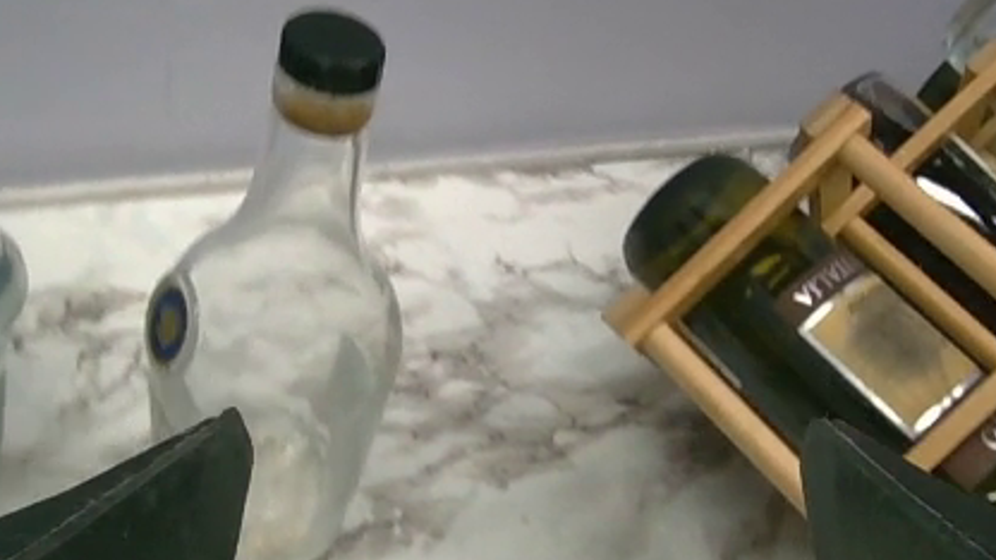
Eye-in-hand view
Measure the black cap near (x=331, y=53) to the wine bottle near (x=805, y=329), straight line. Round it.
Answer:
roughly 21 cm
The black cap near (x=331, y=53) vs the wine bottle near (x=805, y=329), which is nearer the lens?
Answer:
the black cap
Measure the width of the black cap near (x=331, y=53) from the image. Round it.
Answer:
roughly 3 cm
